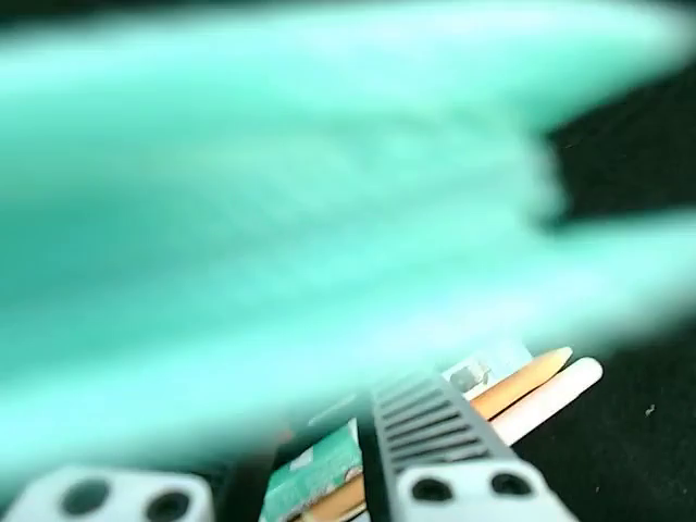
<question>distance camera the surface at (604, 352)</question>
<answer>Approximately 21.2 cm</answer>
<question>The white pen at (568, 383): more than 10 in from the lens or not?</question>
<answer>Nope</answer>
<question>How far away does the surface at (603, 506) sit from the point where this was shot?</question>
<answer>Approximately 20.6 cm</answer>
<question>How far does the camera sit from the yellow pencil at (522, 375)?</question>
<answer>Approximately 19.8 cm</answer>
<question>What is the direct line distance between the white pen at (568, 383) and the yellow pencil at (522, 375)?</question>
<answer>Approximately 2.0 cm</answer>
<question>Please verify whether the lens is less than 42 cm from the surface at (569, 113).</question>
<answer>Yep</answer>
